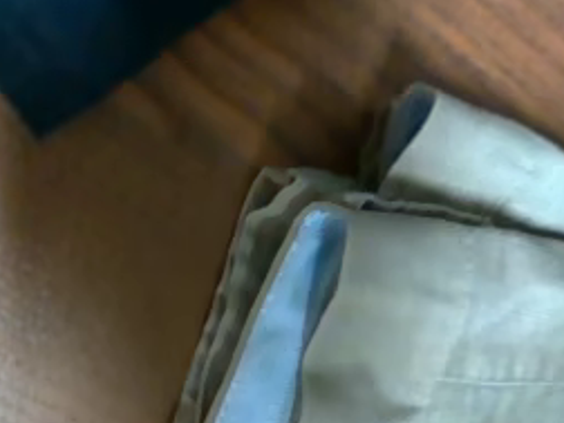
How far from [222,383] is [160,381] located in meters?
0.017

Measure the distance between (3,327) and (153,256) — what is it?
4.3 cm

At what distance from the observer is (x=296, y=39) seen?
0.678ft

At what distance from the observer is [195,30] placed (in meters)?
0.195

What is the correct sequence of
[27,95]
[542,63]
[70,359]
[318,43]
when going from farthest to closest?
1. [542,63]
2. [318,43]
3. [70,359]
4. [27,95]

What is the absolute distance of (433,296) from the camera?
0.608 ft

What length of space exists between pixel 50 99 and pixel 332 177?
82 mm

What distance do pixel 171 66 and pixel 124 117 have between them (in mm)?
19

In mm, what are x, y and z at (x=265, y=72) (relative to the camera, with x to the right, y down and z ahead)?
(-5, -39, 203)

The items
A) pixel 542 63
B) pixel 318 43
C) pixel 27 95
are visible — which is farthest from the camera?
pixel 542 63

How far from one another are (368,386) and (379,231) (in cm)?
3.9

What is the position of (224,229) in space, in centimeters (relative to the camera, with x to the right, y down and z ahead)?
(-1.6, 0.5, 20.0)

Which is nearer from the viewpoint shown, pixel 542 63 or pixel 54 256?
pixel 54 256

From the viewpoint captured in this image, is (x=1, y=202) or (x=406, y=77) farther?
(x=406, y=77)

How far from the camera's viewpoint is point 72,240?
0.184 m

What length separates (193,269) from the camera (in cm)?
19.7

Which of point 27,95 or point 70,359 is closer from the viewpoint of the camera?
point 27,95

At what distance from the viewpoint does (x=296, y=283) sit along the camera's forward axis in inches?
7.24

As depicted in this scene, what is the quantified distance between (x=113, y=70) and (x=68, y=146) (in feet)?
0.080

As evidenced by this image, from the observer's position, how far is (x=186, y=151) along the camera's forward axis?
19.5 cm

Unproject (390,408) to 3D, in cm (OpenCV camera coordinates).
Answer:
(2.7, 5.0, 18.9)

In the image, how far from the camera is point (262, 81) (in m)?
0.203

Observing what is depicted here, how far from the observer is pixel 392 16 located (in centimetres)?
21.8
